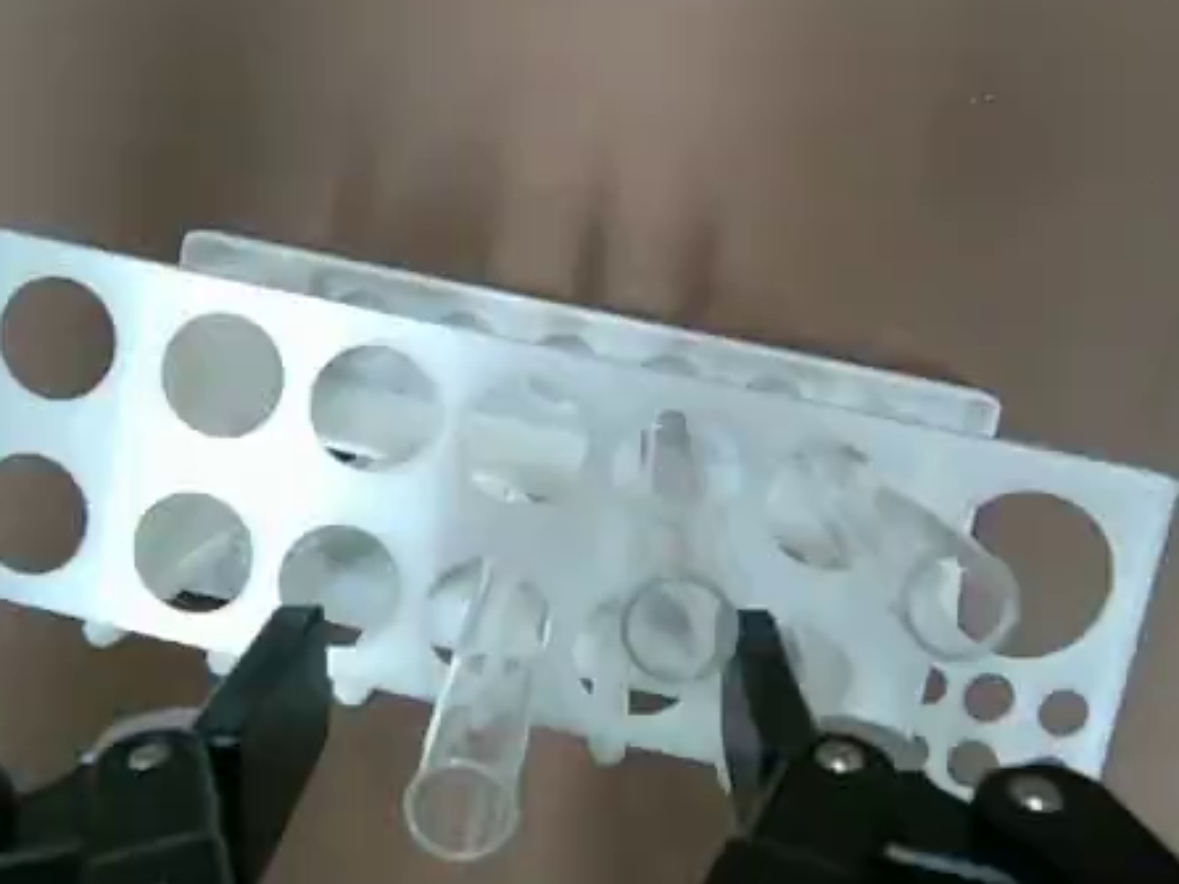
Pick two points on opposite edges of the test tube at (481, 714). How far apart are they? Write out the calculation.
Real span ≈ 1.5 cm
Edge pixels: (439, 700), (529, 731)
Span in the image = sqrt((529 - 439)^2 + (731 - 700)^2) = 95 px
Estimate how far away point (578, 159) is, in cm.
27.7
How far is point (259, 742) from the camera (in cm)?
11.7
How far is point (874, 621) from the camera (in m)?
0.187
